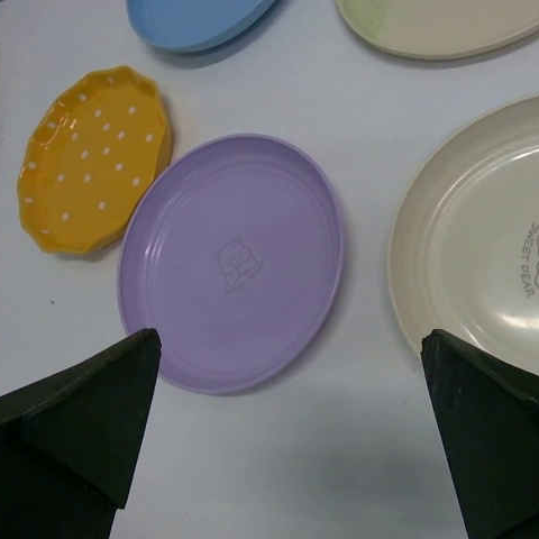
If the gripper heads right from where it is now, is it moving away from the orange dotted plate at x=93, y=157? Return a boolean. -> True
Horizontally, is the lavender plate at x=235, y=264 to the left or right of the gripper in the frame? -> left
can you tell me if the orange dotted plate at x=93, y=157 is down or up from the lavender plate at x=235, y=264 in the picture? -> up
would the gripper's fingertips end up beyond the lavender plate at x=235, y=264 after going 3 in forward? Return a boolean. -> False
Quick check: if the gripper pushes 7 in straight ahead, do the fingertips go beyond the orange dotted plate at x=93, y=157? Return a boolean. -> False
